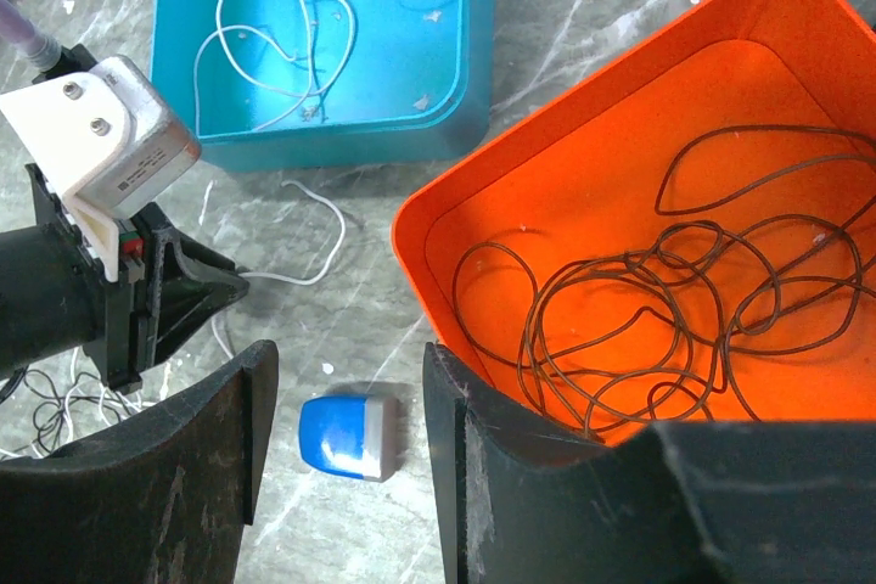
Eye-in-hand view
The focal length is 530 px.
Relative position in the image: is the small blue block @ (347, 422) right or left of the orange tray @ (756, 61)? -> left
which way does the orange tray @ (756, 61) move in the image to get to the small blue block @ (347, 422), up or down? -> down
Is 10cm forward too far, in the sense that the gripper's fingertips would go past the orange tray @ (756, 61)? Write 1 for yes and 0 for no. -> 0
